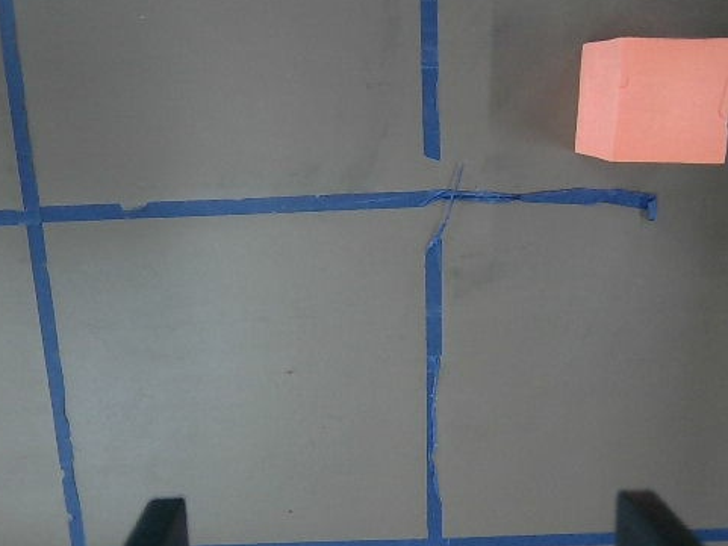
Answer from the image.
Find out if the point at column 140, row 129 is farther than 30 centimeters from the camera
Yes
Less than 30 centimeters between the lens and the point at column 82, row 6?
No
Please report the distance between the lens and the point at column 329, row 130. Answer in centimeters.
42.3
What's the z-distance of the point at column 283, row 318 from the camera in centimeters?
45.4
Using depth, how far is the point at column 479, row 480 from the point at column 283, row 318 in centimeters?
17.5
Given 23 centimeters, is the point at column 117, row 93 nearer the camera than that?
No
